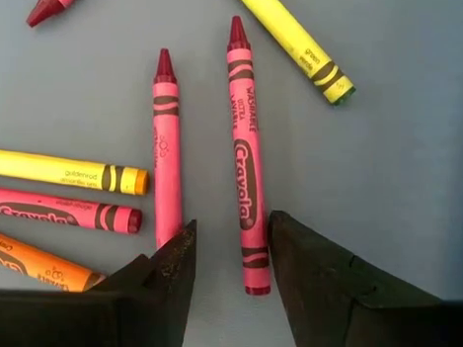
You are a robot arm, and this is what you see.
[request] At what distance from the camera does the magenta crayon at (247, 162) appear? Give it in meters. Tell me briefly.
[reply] Measured from the camera, the magenta crayon at (247, 162) is 0.102 m away.
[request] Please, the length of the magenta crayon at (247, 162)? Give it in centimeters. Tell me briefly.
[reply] Taking its longest dimension, the magenta crayon at (247, 162) measures about 9.0 cm.
